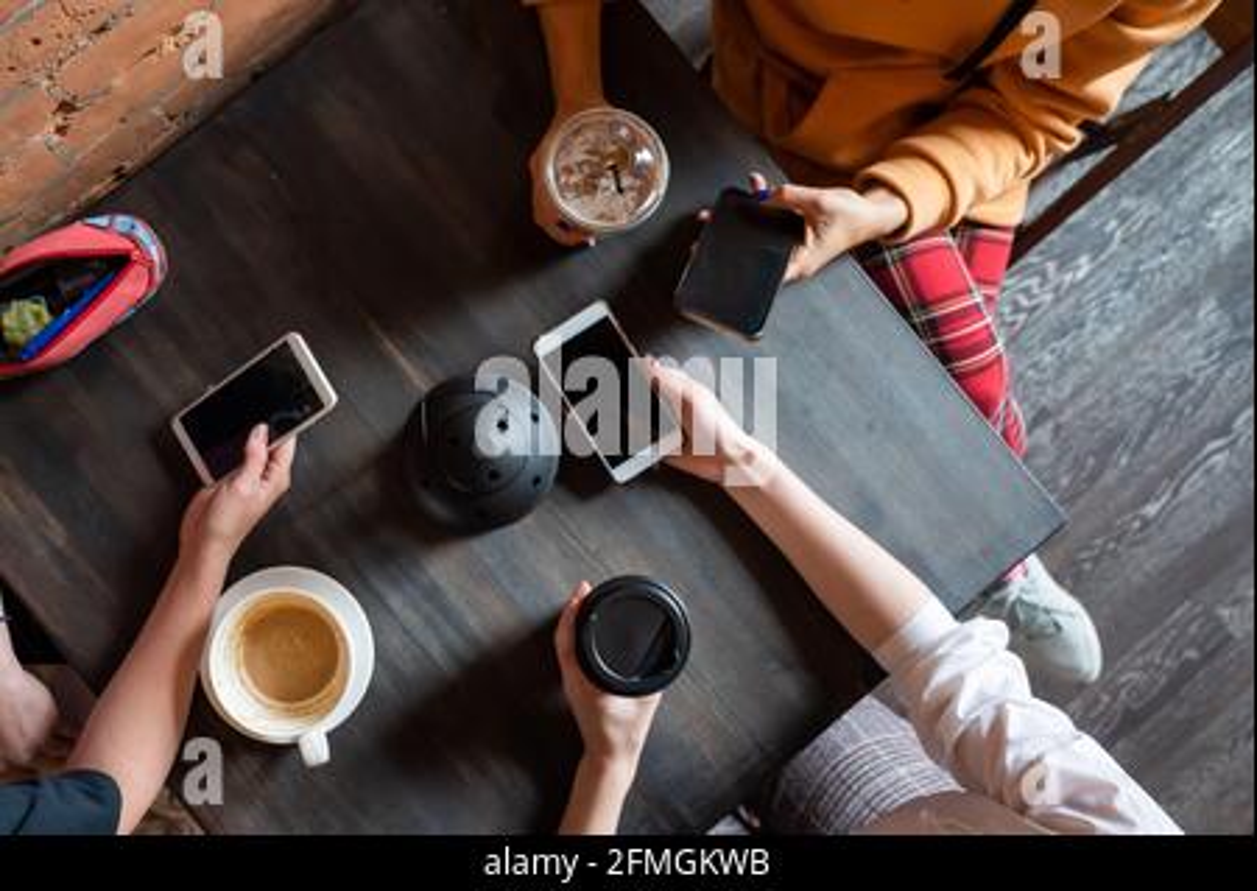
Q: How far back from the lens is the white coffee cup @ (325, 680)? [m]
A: 1.46
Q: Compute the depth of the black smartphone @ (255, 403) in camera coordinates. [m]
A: 1.46
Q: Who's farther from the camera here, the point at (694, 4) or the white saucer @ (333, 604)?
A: point at (694, 4)
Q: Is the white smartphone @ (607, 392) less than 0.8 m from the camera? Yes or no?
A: No
